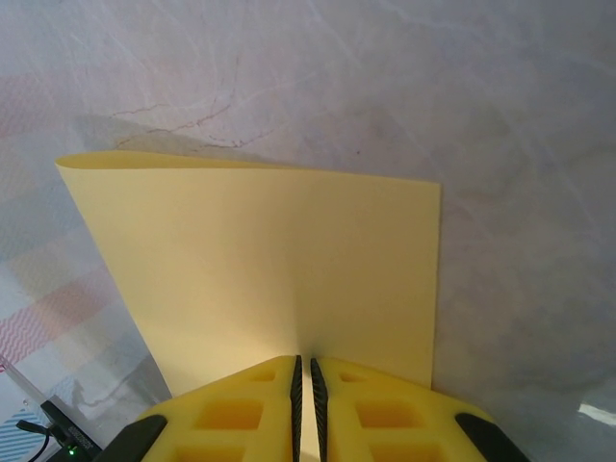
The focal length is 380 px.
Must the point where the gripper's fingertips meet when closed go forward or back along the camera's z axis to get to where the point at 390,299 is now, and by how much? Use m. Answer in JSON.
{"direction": "back", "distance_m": 0.025}

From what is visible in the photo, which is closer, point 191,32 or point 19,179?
point 191,32

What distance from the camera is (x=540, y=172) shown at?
4.6cm

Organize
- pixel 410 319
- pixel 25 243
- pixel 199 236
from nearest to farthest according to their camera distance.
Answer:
pixel 410 319
pixel 199 236
pixel 25 243

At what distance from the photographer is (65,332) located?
0.236 meters

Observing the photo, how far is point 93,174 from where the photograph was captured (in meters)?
0.096

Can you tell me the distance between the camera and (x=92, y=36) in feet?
0.270

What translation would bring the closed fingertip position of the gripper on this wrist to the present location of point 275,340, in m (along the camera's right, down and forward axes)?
(-0.008, -0.008, 0.002)

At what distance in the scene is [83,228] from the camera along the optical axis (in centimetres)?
13.8

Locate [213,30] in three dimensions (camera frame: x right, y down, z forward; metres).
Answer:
(-0.015, -0.034, 0.063)

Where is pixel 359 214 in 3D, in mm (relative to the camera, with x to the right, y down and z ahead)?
(9, -3, 62)

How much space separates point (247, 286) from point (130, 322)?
0.095 metres

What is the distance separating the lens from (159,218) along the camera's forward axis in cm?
9.2

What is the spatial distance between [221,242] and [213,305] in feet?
0.081

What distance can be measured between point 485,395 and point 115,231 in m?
0.099

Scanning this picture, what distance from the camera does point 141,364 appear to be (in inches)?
7.00

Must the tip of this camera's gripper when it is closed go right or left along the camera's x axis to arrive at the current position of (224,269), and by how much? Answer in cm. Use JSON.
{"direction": "left", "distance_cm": 2.0}

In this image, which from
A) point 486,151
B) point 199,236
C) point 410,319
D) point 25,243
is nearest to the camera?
point 486,151

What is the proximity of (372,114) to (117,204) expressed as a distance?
74 mm

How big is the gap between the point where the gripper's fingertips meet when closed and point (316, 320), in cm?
1.9

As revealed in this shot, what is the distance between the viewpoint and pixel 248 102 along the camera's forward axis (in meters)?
0.066

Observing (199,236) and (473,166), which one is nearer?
(473,166)

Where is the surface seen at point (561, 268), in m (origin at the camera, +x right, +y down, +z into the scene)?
(0.034, 0.005, 0.049)

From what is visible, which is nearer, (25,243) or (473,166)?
(473,166)

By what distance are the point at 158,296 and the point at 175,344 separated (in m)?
0.021

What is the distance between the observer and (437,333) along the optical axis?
0.218 feet

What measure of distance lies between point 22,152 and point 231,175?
0.367 ft
